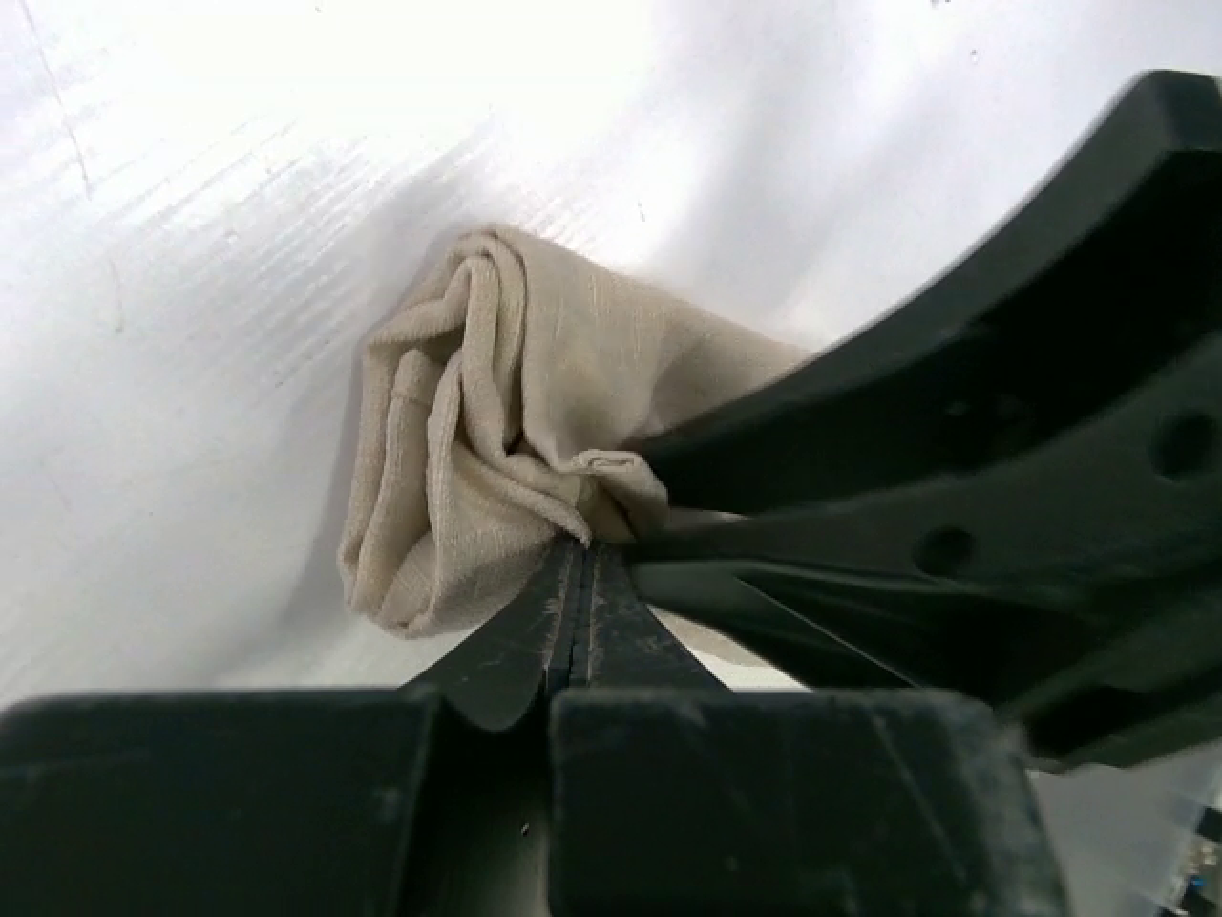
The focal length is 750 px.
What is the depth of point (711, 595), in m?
0.144
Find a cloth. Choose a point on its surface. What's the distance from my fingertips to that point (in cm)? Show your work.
Where the fingertips would meet: pixel (586, 550), depth: about 14.9 cm
Cloth: pixel (527, 362), depth: about 14.8 cm
Forward = object depth - fingertip depth = 14.8 - 14.9 = -0.1 cm
Right of the fingertips: about -1.2 cm
Down from the fingertips: about -3.7 cm
Total distance = sqrt(forward^2 + right^2 + down^2) = sqrt((-0.1)^2 + (-1.2)^2 + (-3.7)^2) = 3.9 cm
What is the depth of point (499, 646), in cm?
9.0
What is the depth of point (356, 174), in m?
0.144
